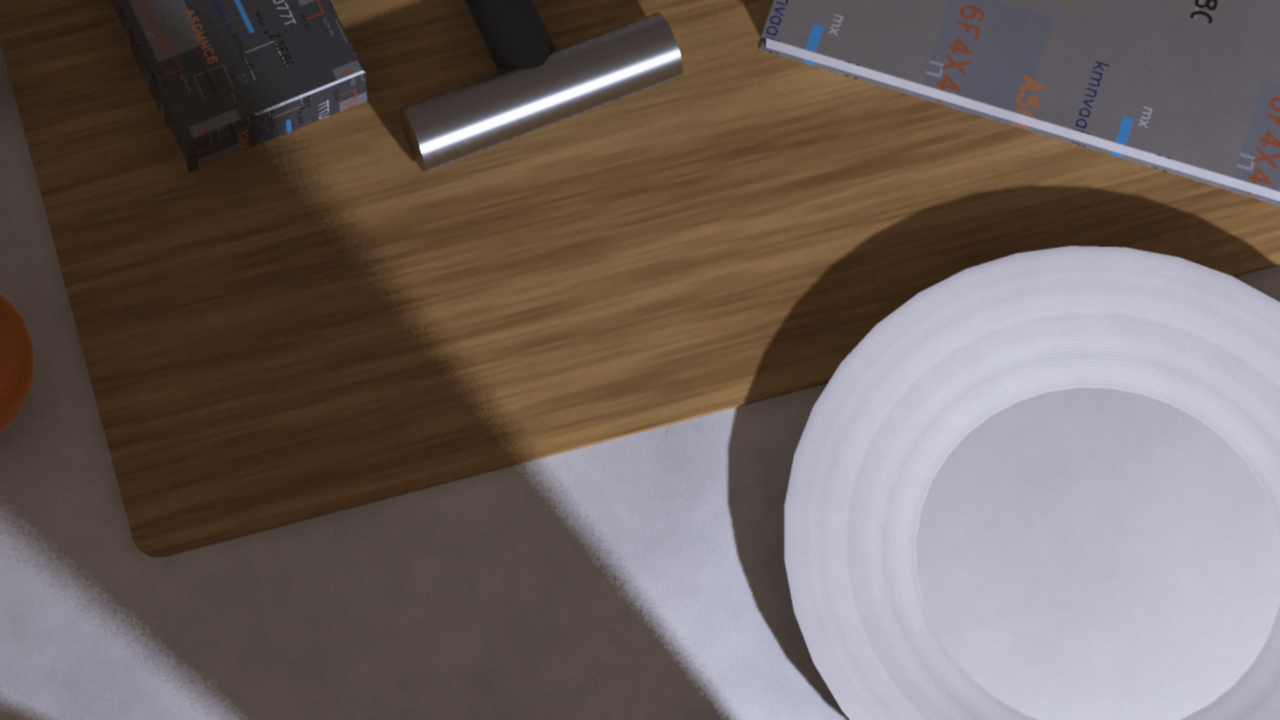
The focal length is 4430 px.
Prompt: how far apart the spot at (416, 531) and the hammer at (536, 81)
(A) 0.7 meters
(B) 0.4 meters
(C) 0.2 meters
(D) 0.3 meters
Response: C

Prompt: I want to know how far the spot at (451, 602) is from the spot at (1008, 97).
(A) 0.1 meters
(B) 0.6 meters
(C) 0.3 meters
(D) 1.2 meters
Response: C

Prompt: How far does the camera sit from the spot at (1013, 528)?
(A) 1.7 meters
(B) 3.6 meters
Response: A

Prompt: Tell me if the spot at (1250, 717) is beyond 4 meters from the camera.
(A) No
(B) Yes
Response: A

